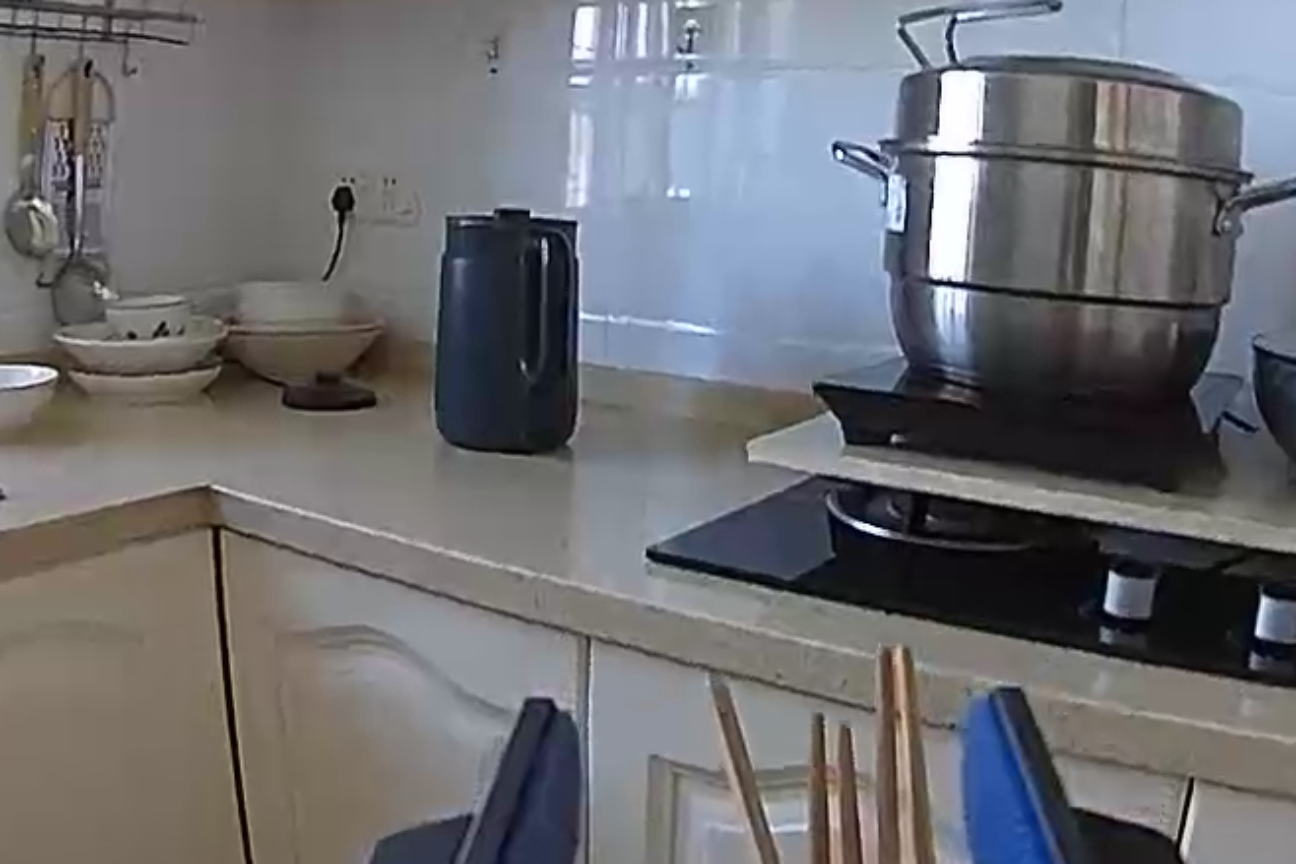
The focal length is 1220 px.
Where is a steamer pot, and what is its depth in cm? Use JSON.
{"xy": [1060, 231], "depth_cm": 82.3}
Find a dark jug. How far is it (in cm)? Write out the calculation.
Location: (509, 329)
Endpoints: (434, 330), (578, 330)
Size in pixels = 578 - 434 = 144 px
Actual size ≈ 14.3 cm
Depth = focal length × actual size / size in pixels = 1220 × 14.3 / 144 = 121.2 cm
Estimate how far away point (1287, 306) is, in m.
1.100
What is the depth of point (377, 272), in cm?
165.1
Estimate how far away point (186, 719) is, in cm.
97.0
